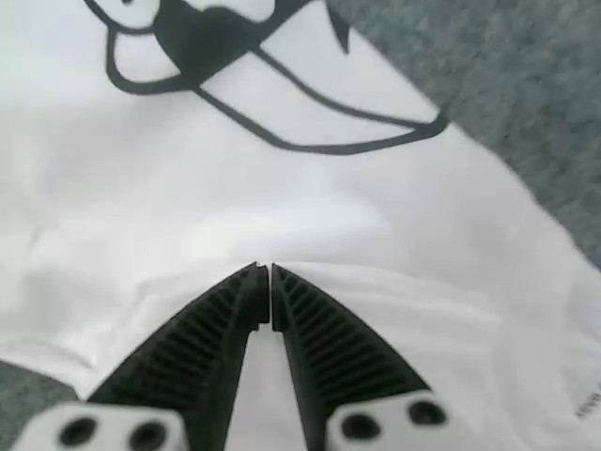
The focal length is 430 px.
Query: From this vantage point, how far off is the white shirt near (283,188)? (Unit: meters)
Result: 0.136 meters.
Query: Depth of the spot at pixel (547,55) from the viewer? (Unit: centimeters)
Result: I'd say 15.0 centimeters.
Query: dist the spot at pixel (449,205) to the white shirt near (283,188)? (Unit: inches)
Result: 2.3 inches
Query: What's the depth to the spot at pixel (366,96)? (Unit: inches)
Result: It's 5.6 inches away.
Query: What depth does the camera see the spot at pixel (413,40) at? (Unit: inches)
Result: The camera is 5.6 inches from the spot at pixel (413,40).
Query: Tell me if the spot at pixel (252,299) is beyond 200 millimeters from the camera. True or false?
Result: false
